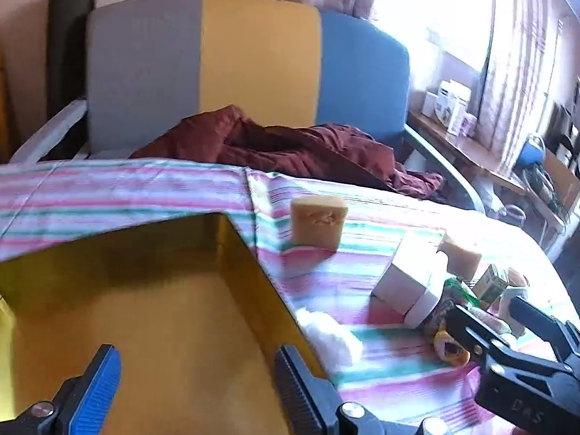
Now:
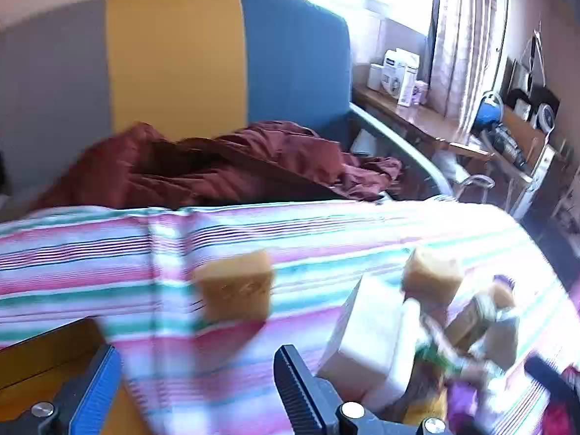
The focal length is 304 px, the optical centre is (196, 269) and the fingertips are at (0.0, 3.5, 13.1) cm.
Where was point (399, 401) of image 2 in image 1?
[432, 318]
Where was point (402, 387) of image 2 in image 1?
[436, 299]
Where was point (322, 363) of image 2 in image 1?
[376, 284]
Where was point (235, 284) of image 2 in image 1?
[320, 213]
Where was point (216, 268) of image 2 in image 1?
[305, 200]
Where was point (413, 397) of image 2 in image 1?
[443, 315]
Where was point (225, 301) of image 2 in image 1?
[311, 225]
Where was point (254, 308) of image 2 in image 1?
[328, 238]
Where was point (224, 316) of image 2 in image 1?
[305, 242]
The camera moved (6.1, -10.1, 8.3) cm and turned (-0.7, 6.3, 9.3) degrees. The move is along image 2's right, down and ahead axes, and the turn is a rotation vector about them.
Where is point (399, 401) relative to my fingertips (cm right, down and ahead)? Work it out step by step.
Match in image 1: (432, 318)
Lens distortion: too large to triangulate
Estimated depth: about 19.6 cm
Right of the camera: about 17.0 cm
Down from the camera: about 11.1 cm
From the fingertips = (right, down, depth) - fingertips = (17.0, 11.1, 19.6) - (0.0, 3.5, 13.1) = (17.0, 7.6, 6.5) cm
Between the fingers? no
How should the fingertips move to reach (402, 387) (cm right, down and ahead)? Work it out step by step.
Match in image 1: (436, 299)
Lens distortion: too large to triangulate
Estimated depth: about 17.9 cm
Right of the camera: about 15.6 cm
Down from the camera: about 9.0 cm
From the fingertips = (right, down, depth) - fingertips = (15.6, 9.0, 17.9) - (0.0, 3.5, 13.1) = (15.6, 5.5, 4.8) cm
Between the fingers? no
